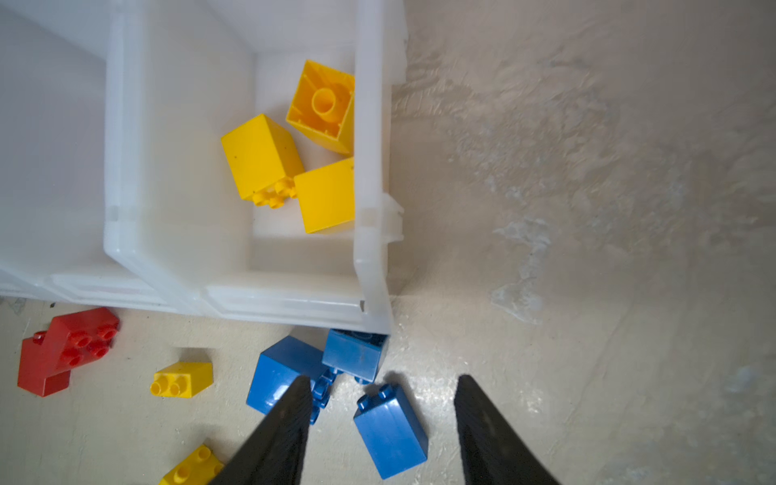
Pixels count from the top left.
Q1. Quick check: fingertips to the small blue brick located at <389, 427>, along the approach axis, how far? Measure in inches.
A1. Counting only the direction the gripper points, the small blue brick located at <389, 427> is ahead of the jaw tips by 1.5 in.

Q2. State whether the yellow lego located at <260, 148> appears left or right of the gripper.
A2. Relative to the gripper, the yellow lego located at <260, 148> is on the left.

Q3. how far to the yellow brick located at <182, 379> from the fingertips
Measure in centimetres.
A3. The gap from the gripper tips to the yellow brick located at <182, 379> is around 17.6 cm.

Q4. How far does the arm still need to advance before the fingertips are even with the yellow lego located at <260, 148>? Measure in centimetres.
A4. Ignoring sideways offset, the yellow lego located at <260, 148> is ahead of the fingertips along the gripper's axis by 10.5 cm.

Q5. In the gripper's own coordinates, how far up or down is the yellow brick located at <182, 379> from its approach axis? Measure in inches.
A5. The up/down move of the end effector in its own frame that lines it up with the yellow brick located at <182, 379> is 3.2 in down.

